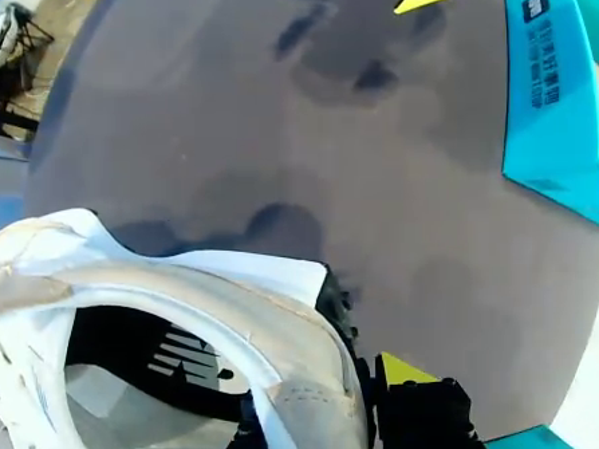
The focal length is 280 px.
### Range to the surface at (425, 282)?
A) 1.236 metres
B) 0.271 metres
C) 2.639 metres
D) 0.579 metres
B)

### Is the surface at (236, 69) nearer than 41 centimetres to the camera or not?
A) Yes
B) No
A)

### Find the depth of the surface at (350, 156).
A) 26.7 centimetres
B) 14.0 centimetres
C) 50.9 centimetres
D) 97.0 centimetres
A)

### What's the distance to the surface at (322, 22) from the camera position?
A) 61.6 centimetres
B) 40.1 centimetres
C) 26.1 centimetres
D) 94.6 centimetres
C)

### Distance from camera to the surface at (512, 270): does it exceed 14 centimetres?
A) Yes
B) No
A)

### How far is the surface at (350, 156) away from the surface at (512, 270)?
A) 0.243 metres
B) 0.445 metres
A)

